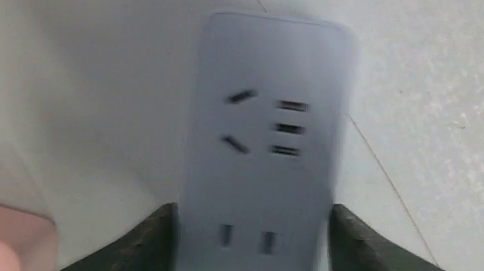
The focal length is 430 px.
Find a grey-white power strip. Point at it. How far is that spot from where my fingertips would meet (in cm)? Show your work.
Where the fingertips would meet: pixel (253, 216), depth ≈ 14.9 cm
Grey-white power strip: pixel (274, 60), depth ≈ 11.5 cm
Ahead = object depth - fingertip depth = 11.5 - 14.9 = -3.4 cm
Right of the fingertips ≈ 0.6 cm
Down from the fingertips ≈ -4.6 cm
Straight-line distance = √(ahead² + right² + down²) = √((-3.4)² + 0.6² + (-4.6)²) = 5.8 cm
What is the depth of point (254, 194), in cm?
12.2
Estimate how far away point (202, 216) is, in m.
0.12
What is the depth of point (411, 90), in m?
0.14
